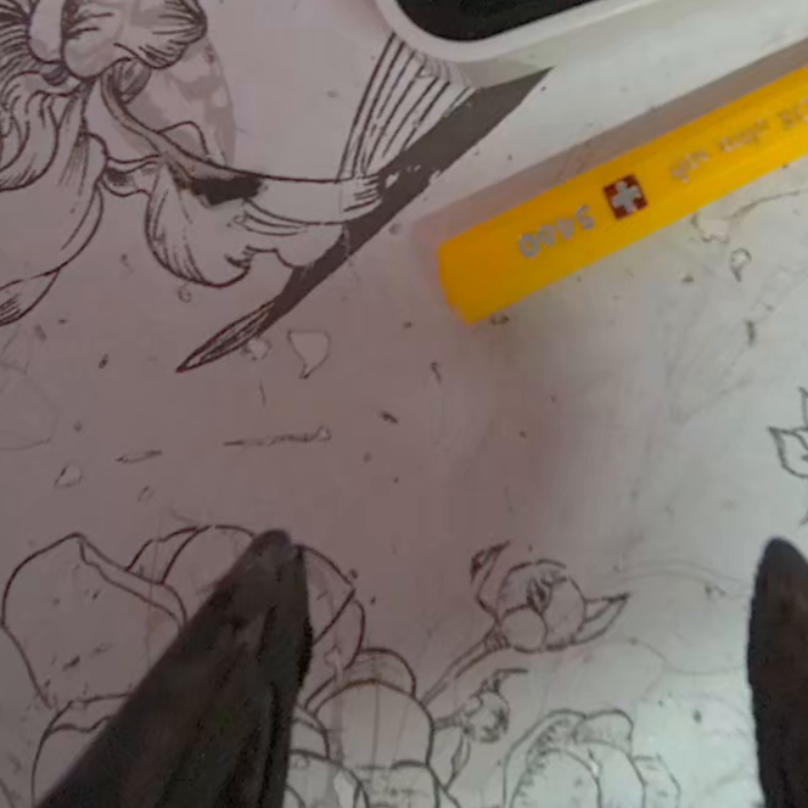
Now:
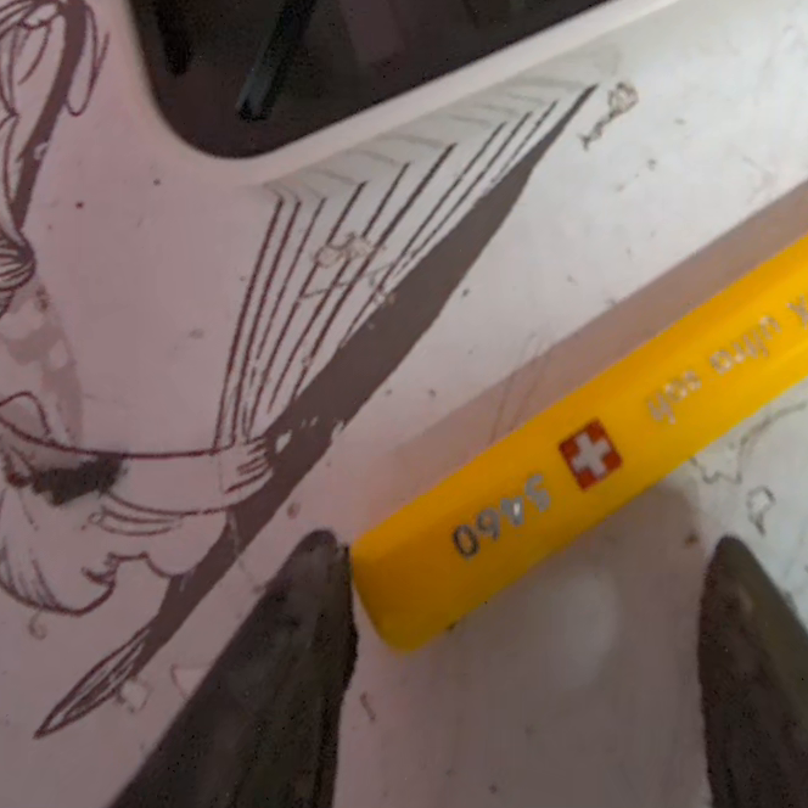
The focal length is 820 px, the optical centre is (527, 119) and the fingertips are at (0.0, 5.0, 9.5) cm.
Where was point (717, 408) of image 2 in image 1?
[718, 178]
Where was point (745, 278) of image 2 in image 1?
[749, 94]
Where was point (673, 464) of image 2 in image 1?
[682, 214]
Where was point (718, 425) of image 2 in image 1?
[717, 190]
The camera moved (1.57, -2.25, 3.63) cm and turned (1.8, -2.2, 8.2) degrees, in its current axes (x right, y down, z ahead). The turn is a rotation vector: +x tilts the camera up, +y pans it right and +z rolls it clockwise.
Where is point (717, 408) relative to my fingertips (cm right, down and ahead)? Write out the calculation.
Same point in image 1: (718, 178)
Lens distortion: small
Corrected for the turn = (718, 178) rotated by (-1.8, 2.2, -8.2) degrees = (760, 174)
Parallax in y = 174 - 408 = -234 px
Pixels from centre = 174 - 119 = 55 px
Depth = (focal length · move down - pixels from centre · move ahead) / parallax = (820 · (-2.25) - 55 · 3.63) / (-234) = (-1845 - 199.65) / (-234) = -2044.65 / (-234) = 8.7 cm
Right of the camera ≈ 2.0 cm
Down from the camera ≈ 2.9 cm
From the fingertips = (right, down, depth) - fingertips = (2.0, 2.9, 8.7) - (0.0, 5.0, 9.5) = (2.0, -2.1, -0.8) cm
Is that point where the fingertips would close? no
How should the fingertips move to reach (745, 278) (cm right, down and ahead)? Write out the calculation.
Same point in image 1: (749, 94)
Lens distortion: small
Corrected for the turn = (749, 94) rotated by (-1.8, 2.2, -8.2) degrees = (779, 86)
Parallax in y = 86 - 278 = -192 px
Pixels from centre = 86 - 119 = -33 px
Depth = (focal length · move down - pixels from centre · move ahead) / parallax = (820 · (-2.25) - (-33) · 3.63) / (-192) = (-1845 - (-119.79)) / (-192) = -1725.21 / (-192) = 9.0 cm
Right of the camera = (x - centre x) · depth / focal length = (745 - 527) · 9.0 / 820 = 2.4 cm
Down from the camera = (y - centre y) · depth / focal length = (278 - 119) · 9.0 / 820 = 1.7 cm
From the fingertips = (right, down, depth) - fingertips = (2.4, 1.7, 9.0) - (0.0, 5.0, 9.5) = (2.4, -3.3, -0.5) cm
Is that point where the fingertips would close? no
